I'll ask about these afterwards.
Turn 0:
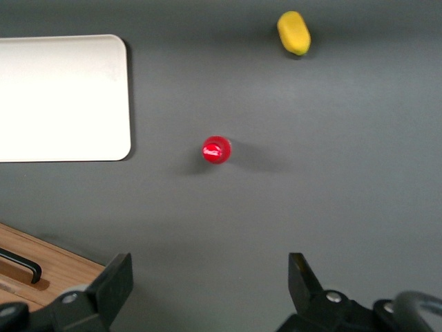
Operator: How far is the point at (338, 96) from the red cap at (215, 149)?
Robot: 29.4 centimeters
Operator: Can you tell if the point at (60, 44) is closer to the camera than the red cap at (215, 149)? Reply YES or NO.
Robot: NO
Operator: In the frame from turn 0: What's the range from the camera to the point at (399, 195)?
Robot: 57.8 centimeters
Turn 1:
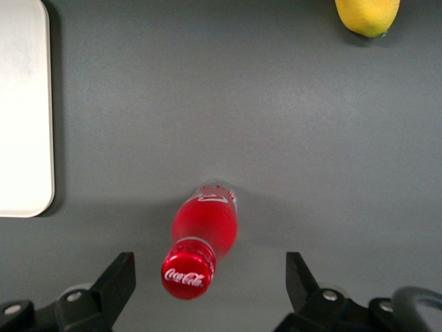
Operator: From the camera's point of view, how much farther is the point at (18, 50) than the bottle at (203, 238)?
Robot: 14.5 centimeters
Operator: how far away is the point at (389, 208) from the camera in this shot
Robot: 30.9 centimeters
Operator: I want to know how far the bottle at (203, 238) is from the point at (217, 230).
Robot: 2.1 centimeters
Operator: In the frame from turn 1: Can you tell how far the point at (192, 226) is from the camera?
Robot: 17.6 centimeters
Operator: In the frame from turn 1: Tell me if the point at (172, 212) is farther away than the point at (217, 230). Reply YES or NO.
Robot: YES
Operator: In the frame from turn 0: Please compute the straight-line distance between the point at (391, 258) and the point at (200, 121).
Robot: 52.2 centimeters
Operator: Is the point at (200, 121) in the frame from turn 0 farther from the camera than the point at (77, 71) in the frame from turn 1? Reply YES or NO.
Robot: YES
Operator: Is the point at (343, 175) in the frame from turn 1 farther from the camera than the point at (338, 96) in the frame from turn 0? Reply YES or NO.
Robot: NO
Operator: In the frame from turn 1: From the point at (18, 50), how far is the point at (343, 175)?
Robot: 40.5 centimeters
